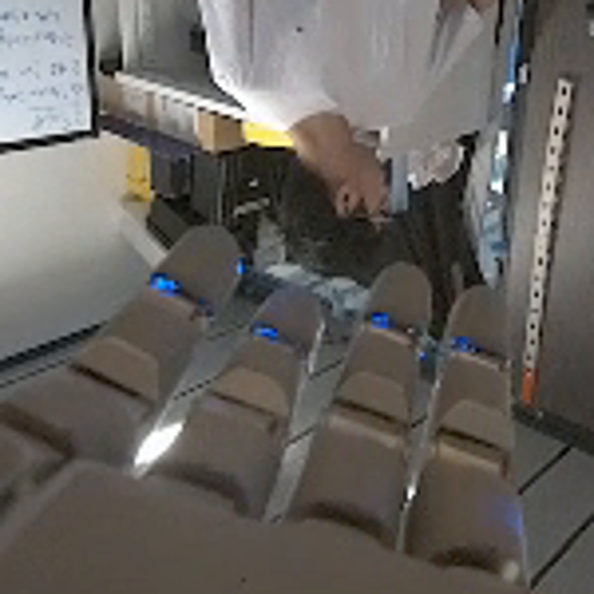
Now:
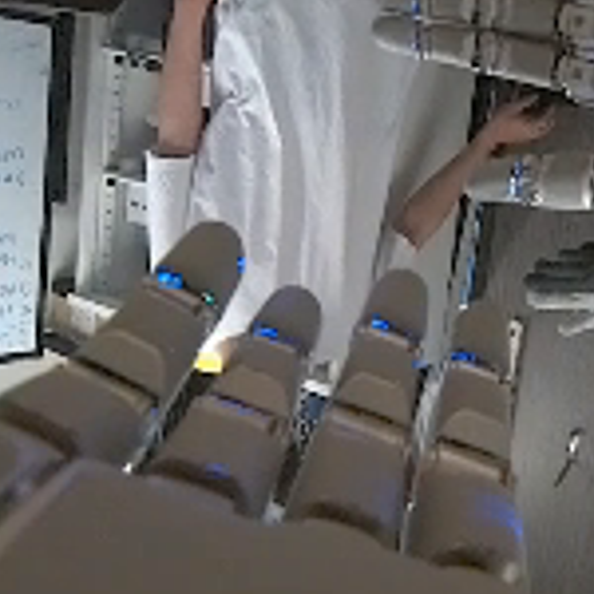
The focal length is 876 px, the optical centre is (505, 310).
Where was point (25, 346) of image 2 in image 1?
[83, 125]
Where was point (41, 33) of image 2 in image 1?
out of view
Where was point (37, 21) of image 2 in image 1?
out of view
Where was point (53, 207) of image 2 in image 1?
out of view
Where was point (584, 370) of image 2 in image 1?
out of view
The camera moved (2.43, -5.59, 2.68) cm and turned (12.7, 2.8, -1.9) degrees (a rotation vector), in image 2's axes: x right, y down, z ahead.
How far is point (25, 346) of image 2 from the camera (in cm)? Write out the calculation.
Match in image 1: (83, 125)
Lens distortion: small, but non-square pixels can throw off triangulation
Depth by eye ≈ 211.1 cm
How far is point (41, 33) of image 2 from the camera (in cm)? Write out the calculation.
Match in image 1: out of view, so can't triangulate
Depth by eye ≈ 200.7 cm
